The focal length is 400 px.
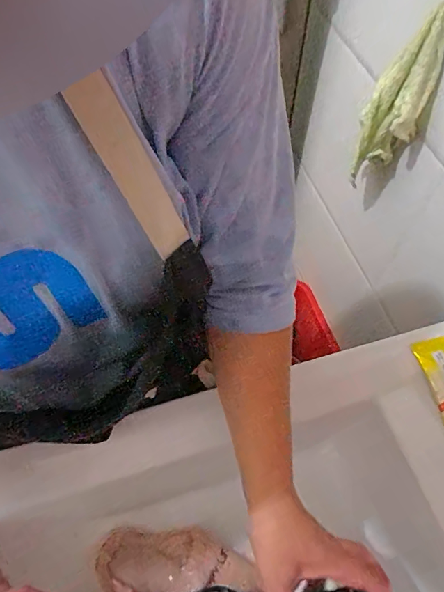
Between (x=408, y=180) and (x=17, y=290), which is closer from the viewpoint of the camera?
(x=17, y=290)

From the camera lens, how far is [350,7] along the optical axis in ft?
1.989

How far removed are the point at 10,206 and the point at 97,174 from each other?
1.77 inches

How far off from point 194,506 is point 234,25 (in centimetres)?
49.8

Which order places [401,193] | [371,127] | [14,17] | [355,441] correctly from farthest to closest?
[401,193] → [371,127] → [355,441] → [14,17]

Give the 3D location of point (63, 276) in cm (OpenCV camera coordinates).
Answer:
(-9.0, -1.1, 23.4)

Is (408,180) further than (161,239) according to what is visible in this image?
Yes

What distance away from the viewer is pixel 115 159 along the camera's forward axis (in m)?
0.196

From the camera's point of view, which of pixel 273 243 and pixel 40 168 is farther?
pixel 273 243

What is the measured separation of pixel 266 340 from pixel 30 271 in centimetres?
19.1

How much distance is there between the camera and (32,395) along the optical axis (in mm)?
270

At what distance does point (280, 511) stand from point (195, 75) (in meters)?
0.335

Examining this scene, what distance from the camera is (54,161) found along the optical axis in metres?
0.201

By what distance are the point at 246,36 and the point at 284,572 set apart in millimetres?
383

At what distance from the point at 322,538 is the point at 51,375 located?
0.266 m

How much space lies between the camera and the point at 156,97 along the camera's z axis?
20.9 cm

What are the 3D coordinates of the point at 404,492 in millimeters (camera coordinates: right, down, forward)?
(213, 229, 449)

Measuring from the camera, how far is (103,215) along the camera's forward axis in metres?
0.222

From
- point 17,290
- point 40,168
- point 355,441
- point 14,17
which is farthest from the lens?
point 355,441

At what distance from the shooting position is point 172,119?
223 mm

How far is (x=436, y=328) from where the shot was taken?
0.513 meters

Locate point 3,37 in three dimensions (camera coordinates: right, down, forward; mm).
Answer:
(-90, -106, 177)

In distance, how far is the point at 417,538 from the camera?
1.428 ft
